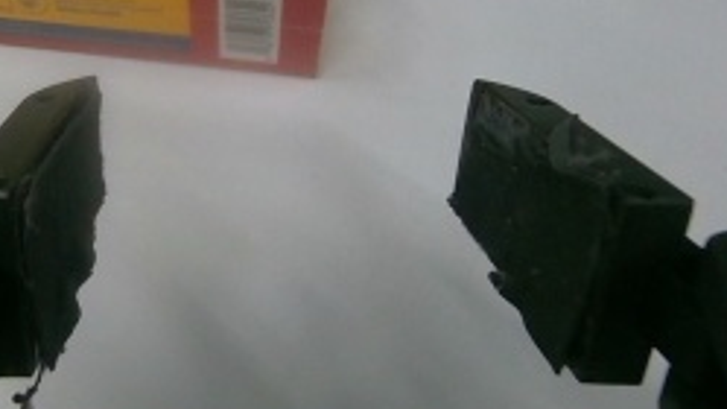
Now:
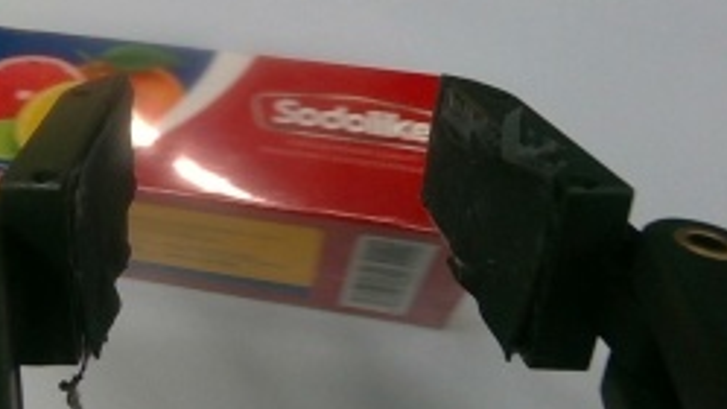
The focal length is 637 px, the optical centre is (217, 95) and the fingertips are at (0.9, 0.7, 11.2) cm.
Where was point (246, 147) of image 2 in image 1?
out of view
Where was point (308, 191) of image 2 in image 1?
out of view
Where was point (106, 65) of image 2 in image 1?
out of view
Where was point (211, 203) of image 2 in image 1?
out of view
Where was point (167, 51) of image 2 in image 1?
out of view
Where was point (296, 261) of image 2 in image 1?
[169, 1]
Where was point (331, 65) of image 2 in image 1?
out of view
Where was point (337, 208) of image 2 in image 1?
out of view
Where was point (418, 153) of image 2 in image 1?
out of view
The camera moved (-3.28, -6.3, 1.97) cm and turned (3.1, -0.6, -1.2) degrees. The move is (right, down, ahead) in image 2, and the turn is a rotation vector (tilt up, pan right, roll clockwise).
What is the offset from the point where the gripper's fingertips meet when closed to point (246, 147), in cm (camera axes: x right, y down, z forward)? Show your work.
In image 1: out of view, so can't triangulate
Estimated depth ≈ 16.6 cm
Right of the camera = (x - centre x) · depth / focal length = (246 - 217) · 16.6 / 637 = 0.8 cm
Down from the camera = (y - centre y) · depth / focal length = (147 - 95) · 16.6 / 637 = 1.4 cm
Offset = (right, down, depth) - fingertips = (0.8, 1.4, 16.6) - (0.9, 0.7, 11.2) = (-0.1, 0.7, 5.4) cm
Between the fingers? no
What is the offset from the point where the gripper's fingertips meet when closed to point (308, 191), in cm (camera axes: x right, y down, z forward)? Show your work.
In image 1: out of view, so can't triangulate
Estimated depth ≈ 15.8 cm
Right of the camera = (x - centre x) · depth / focal length = (308 - 217) · 15.8 / 637 = 2.3 cm
Down from the camera = (y - centre y) · depth / focal length = (191 - 95) · 15.8 / 637 = 2.4 cm
Offset = (right, down, depth) - fingertips = (2.3, 2.4, 15.8) - (0.9, 0.7, 11.2) = (1.4, 1.7, 4.6) cm
Between the fingers? no
